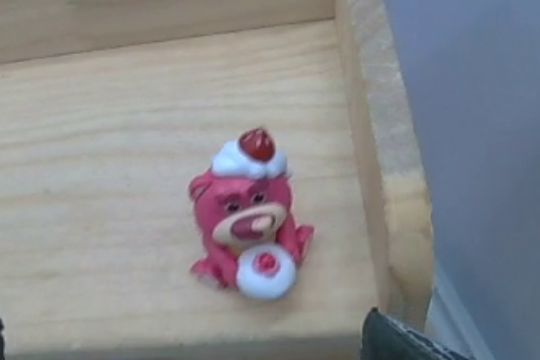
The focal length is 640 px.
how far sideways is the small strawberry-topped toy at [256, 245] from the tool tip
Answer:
2.8 cm to the right
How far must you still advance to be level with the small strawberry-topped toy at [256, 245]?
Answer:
7.0 cm
